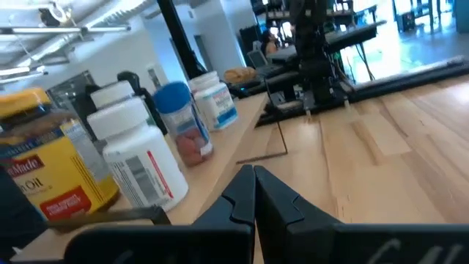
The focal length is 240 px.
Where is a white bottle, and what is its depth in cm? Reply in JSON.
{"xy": [139, 158], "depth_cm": 18.4}
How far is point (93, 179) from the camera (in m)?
0.239
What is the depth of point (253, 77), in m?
1.282
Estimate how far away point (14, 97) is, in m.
0.209
